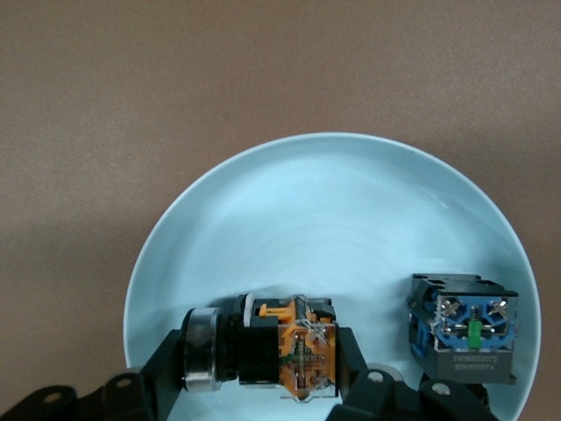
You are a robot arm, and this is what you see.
Input: How far off is the orange switch near 289,351 from whoever took this picture? No need to be exact. Use a full sentence.
Output: In this image, the depth of the orange switch near 289,351 is roughly 5in.
Input: What's the distance to the blue-and-green switch near 465,338 from the camera position? No need to be exact. Use a full sentence.
Output: The camera is separated from the blue-and-green switch near 465,338 by 5in.
Input: how far away is the surface at 40,331 from the camera in this shot
No need to be exact. Use a full sentence.
Output: From the lens, the surface at 40,331 is about 7in away.
Input: How far back from the lens is the surface at 287,60? No need to be exact. Use a full sentence.
Output: The camera is separated from the surface at 287,60 by 6in.
Input: The surface at 282,124 — depth? No need to be exact. Use a full sentence.
Output: The distance between the lens and the surface at 282,124 is 6in.
Input: Give the depth of the surface at 289,122 relative to the camera. No need to be exact. Use a full sentence.
Output: From the look of it, the surface at 289,122 is 6in from the camera.
Input: Quick sanity check: the surface at 167,68 more than 3in out from the camera?
Output: yes
